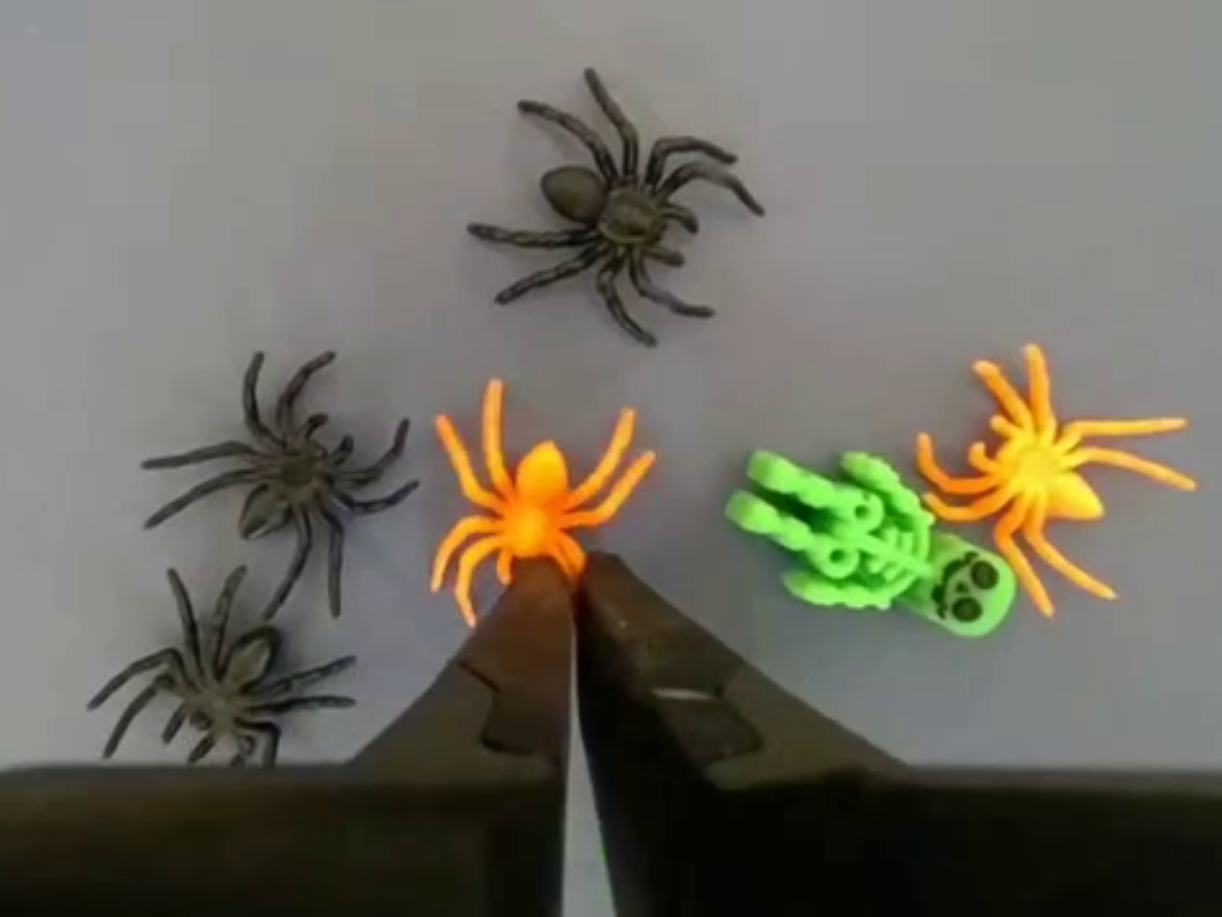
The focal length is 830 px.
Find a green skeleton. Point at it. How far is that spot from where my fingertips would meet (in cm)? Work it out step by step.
Where the fingertips would meet: pixel (574, 595), depth ≈ 10.9 cm
Green skeleton: pixel (864, 539), depth ≈ 9.8 cm
Forward = object depth - fingertip depth = 9.8 - 10.9 = -1.1 cm
Right of the fingertips ≈ 3.3 cm
Down from the fingertips ≈ -0.8 cm
Straight-line distance = sqrt(forward^2 + right^2 + down^2) = sqrt((-1.1)^2 + 3.3^2 + (-0.8)^2) = 3.6 cm
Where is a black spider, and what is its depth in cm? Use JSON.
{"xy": [613, 201], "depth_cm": 10.0}
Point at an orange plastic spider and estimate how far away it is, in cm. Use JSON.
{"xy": [534, 498], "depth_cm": 10.3}
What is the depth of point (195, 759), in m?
0.109
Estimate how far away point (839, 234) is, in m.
0.101
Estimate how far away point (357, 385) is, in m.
0.105
